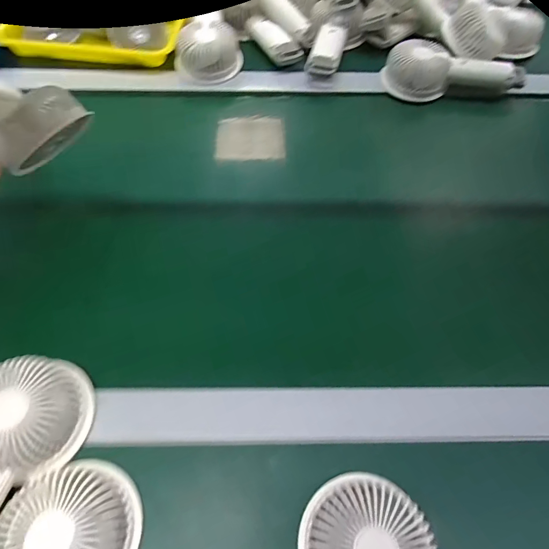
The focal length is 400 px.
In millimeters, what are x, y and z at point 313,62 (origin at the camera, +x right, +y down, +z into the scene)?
(53, -283, 537)

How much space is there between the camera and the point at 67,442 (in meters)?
0.305

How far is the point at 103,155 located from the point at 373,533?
518 millimetres

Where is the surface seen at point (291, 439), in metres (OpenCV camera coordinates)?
(0.013, 0.130, 0.317)

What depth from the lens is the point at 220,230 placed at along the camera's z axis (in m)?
0.522

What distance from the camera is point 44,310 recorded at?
19.97 inches

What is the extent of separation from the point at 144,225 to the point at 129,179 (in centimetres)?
6.6

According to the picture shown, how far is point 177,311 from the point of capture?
0.533 metres

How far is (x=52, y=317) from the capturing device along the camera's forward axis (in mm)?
510

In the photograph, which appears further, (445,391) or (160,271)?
(160,271)

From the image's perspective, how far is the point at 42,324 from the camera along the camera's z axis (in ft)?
1.652

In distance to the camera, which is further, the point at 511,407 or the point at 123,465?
the point at 511,407

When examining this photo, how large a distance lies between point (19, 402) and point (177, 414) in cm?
11.4

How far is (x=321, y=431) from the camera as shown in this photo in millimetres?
322

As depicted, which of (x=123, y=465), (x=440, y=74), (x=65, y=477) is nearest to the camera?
(x=65, y=477)

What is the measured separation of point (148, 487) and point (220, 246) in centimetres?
29.6

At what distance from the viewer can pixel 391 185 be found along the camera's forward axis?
2.004 feet

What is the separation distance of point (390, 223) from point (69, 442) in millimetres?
508

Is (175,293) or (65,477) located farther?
(175,293)

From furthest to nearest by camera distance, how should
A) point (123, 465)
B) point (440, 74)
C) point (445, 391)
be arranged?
point (440, 74) → point (445, 391) → point (123, 465)

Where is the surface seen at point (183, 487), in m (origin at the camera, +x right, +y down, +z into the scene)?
(-0.069, 0.160, 0.302)

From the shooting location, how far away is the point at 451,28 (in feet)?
1.750

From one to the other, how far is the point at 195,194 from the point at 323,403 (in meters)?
0.336
